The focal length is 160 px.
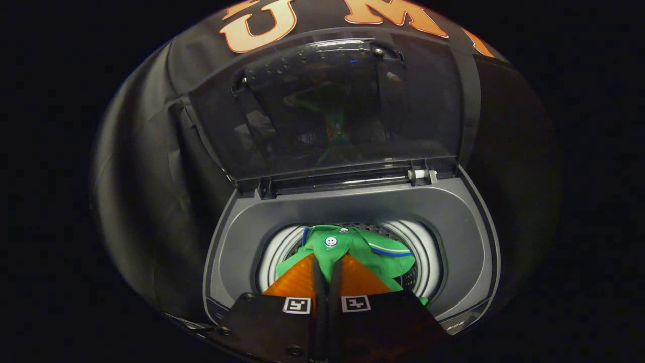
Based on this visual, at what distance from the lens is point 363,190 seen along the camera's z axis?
0.658 feet

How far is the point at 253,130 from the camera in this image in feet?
0.649

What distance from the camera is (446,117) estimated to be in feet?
0.504

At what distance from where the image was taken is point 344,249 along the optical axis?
0.428 feet

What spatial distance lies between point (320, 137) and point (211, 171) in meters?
0.649

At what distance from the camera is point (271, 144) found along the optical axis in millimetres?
209

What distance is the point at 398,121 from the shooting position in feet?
0.566

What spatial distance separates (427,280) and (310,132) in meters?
0.275

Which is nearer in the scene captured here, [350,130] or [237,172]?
[350,130]

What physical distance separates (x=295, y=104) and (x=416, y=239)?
0.265 metres

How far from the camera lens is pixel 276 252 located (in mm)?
229

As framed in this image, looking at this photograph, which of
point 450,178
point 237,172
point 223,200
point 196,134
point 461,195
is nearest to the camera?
point 461,195

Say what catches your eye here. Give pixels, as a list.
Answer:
- green garment [352,249]
- washing machine [468,242]

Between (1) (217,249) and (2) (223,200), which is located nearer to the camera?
(1) (217,249)

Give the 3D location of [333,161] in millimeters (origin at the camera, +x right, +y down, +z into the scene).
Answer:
(9, -41, 215)

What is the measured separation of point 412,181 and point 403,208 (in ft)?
0.156

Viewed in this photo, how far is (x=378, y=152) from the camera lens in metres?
0.200

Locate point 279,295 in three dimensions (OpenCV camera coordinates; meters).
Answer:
(-0.027, 0.070, 0.072)
